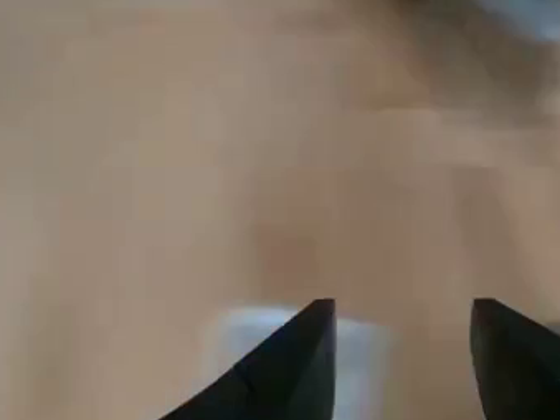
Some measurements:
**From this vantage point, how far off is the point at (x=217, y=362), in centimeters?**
22.9 cm.

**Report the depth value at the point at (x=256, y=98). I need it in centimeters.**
28.7 cm.

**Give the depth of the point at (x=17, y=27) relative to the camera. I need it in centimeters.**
30.3 cm.

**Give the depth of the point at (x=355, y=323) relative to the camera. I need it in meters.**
0.236 m.

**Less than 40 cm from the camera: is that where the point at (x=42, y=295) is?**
Yep.

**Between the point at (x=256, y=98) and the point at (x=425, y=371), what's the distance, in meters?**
0.161 m.

